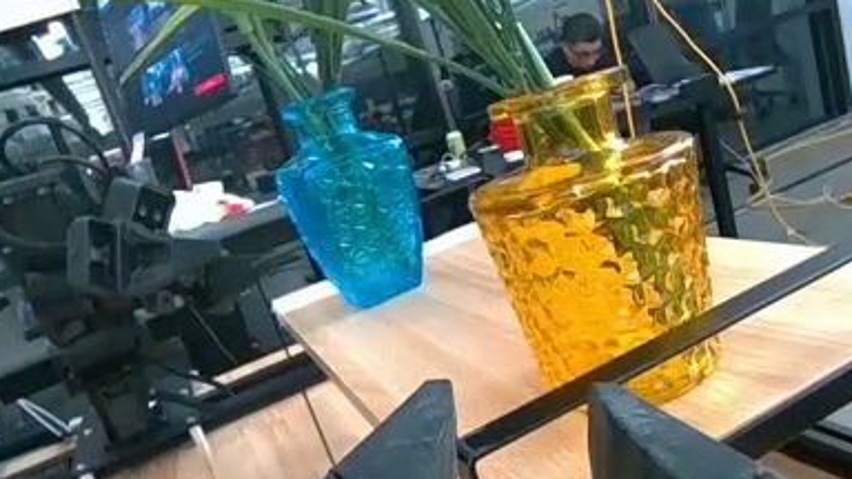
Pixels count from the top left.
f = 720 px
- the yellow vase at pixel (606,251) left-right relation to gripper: right
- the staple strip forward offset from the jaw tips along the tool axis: staple strip not found
